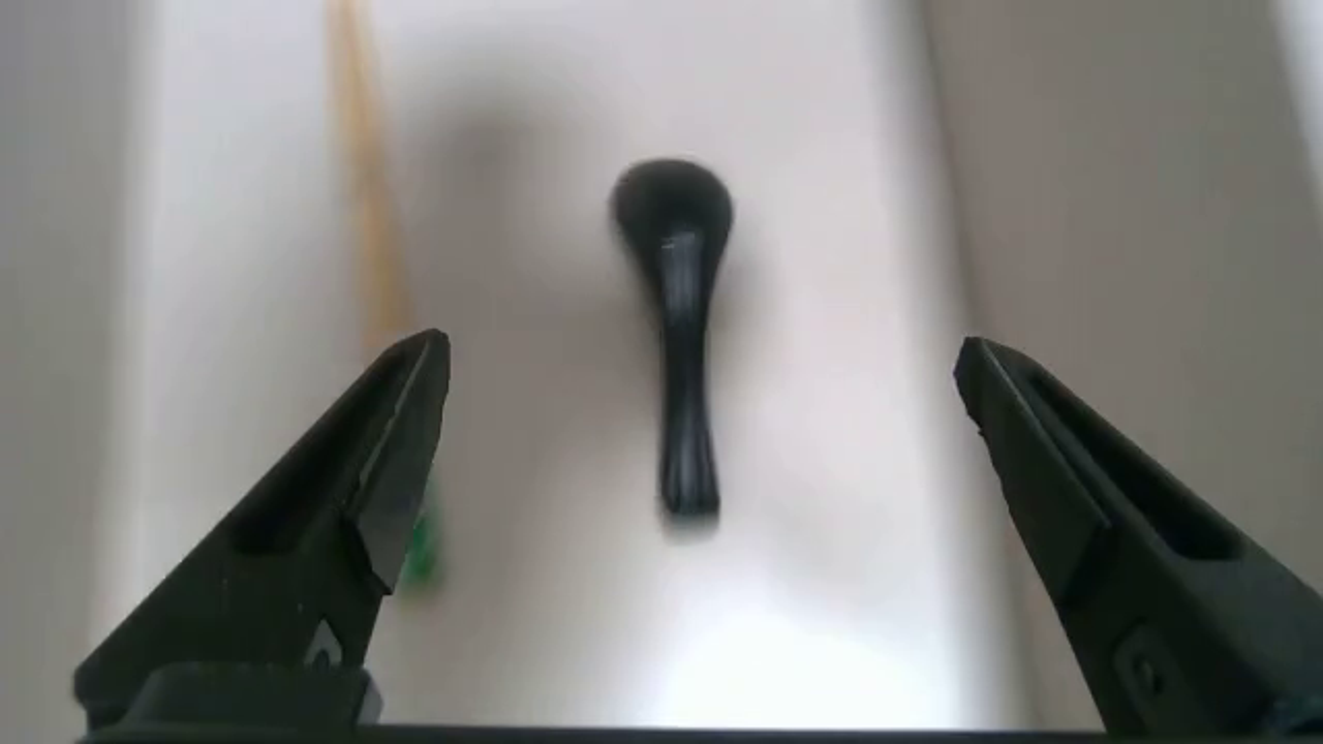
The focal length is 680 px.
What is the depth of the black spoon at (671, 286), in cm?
26.3
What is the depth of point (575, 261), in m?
0.275
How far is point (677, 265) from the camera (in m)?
0.260
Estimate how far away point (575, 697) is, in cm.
23.9
